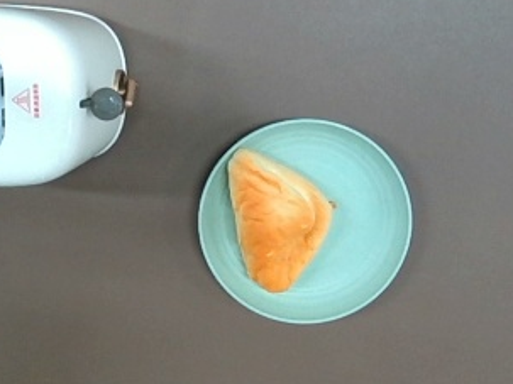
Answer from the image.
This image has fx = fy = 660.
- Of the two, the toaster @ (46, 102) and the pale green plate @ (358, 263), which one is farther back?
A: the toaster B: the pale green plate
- B
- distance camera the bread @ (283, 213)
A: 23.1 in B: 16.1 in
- A
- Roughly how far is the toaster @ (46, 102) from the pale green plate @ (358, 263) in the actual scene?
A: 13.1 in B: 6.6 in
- A
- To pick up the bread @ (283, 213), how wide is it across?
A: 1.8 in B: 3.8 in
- B
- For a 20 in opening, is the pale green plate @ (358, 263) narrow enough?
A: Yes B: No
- A
